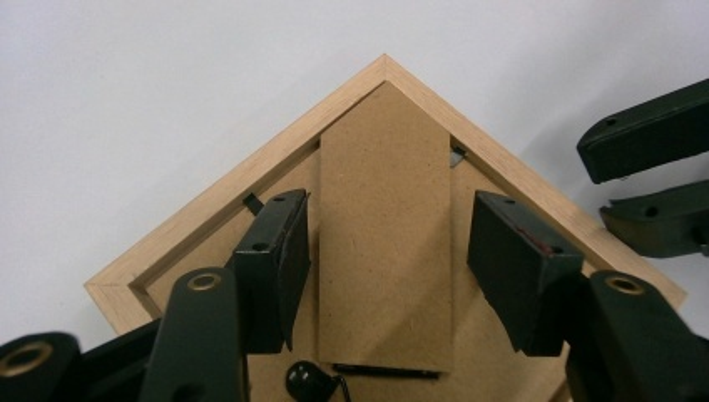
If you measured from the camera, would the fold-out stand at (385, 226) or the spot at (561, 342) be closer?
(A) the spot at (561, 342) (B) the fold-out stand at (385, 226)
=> A
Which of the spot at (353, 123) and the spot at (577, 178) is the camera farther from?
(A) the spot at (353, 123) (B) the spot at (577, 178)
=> B
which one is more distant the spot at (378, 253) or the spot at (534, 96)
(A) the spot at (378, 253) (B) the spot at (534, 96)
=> B
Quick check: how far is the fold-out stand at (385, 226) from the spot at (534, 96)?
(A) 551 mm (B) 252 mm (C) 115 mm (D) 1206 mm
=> C
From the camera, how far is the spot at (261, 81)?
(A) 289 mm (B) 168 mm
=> B
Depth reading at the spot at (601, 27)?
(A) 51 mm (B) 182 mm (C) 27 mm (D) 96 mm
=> B
